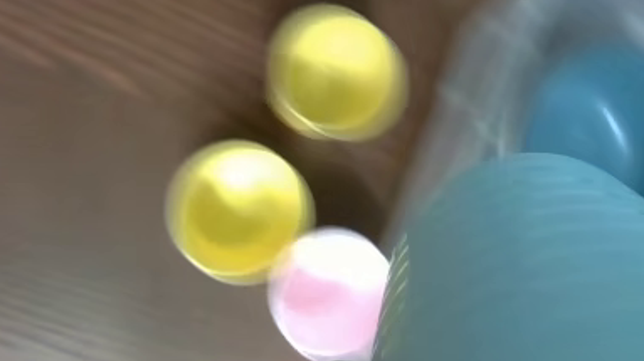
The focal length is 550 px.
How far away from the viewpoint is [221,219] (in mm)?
331

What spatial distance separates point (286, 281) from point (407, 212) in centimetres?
14.2

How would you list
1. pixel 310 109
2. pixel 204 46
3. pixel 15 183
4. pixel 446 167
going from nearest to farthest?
pixel 310 109 → pixel 15 183 → pixel 204 46 → pixel 446 167

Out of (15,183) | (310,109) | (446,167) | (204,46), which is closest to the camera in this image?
(310,109)

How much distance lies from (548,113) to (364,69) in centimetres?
16.5

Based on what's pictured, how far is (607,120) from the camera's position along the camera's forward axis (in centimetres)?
42.2

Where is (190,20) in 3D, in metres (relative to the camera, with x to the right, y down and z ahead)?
(-0.092, -0.113, 0.396)

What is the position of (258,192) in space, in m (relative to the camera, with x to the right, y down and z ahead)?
(-0.039, 0.007, 0.342)

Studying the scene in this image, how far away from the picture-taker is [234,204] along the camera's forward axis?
338 millimetres

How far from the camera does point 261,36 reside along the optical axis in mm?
408

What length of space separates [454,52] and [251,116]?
0.576ft

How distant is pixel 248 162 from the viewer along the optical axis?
0.330 m

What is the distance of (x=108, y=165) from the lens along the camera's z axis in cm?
37.9

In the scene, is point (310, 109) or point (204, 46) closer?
point (310, 109)

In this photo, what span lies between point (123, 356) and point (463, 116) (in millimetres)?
313

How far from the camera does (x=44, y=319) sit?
36.5cm

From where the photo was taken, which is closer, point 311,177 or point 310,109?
point 310,109

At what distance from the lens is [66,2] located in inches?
14.83

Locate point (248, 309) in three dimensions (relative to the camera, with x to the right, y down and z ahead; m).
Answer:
(-0.053, 0.094, 0.397)

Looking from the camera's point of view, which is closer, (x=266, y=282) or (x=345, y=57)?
(x=345, y=57)

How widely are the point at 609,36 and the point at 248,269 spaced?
0.300 metres

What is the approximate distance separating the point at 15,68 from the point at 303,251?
224 millimetres

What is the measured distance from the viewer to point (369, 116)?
1.123 feet
